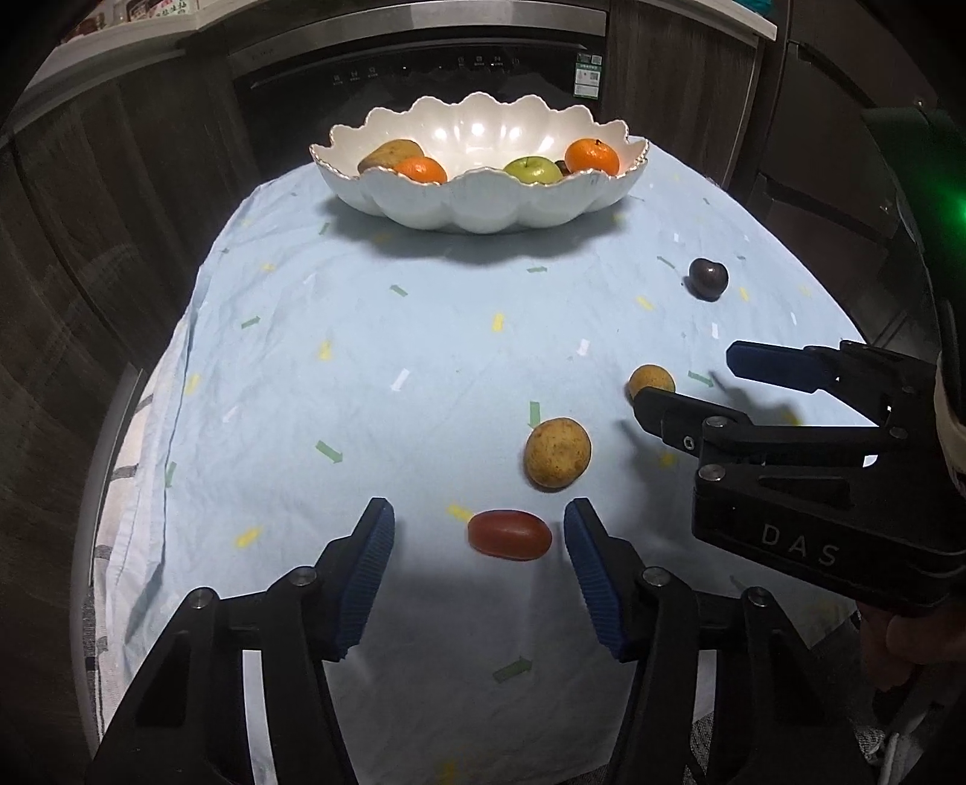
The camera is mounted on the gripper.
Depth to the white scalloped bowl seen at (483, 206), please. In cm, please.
19.3 cm.
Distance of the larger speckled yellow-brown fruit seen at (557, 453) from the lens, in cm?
13.5 cm.
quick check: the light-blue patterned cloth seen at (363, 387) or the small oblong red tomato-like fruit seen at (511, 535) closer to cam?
The small oblong red tomato-like fruit.
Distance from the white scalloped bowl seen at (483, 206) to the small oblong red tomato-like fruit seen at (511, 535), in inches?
6.9 in.
